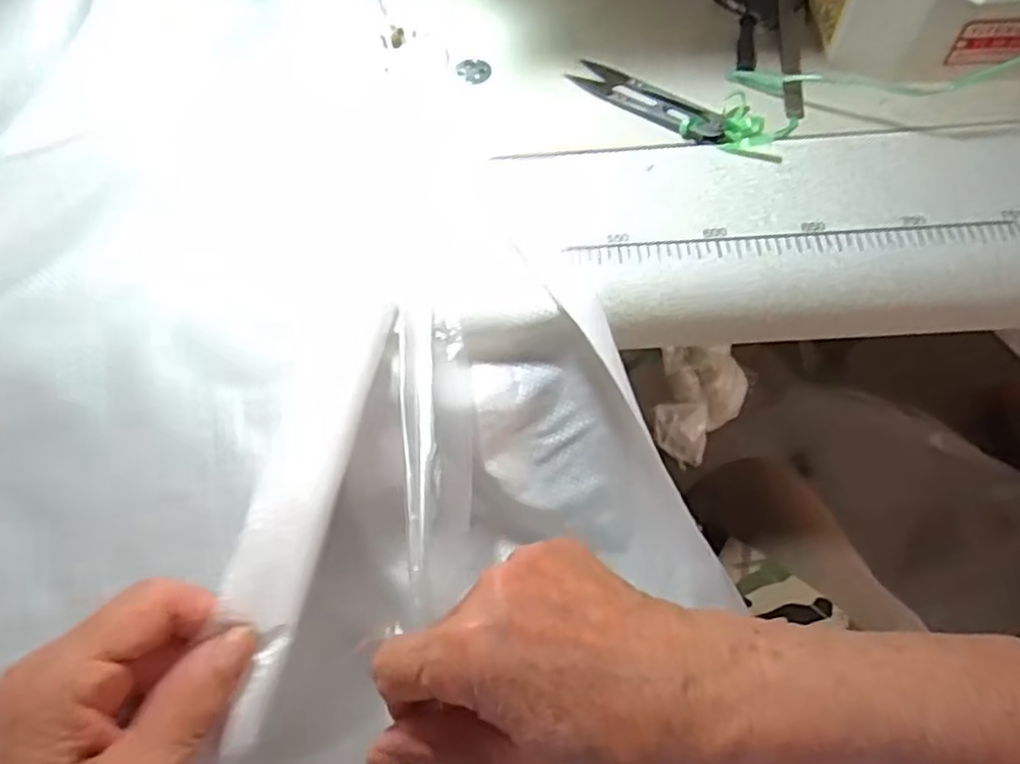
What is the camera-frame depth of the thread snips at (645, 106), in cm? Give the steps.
Edges: (567, 74), (724, 141)
True size across the line of sight ≈ 9.7 cm
Size in the image = √((724 - 567)² + (141 - 74)²) = 171 px
Focal length ≈ 720 px
Depth = focal length × true size / size in the image = 720 × 9.7 / 171 = 40.8 cm
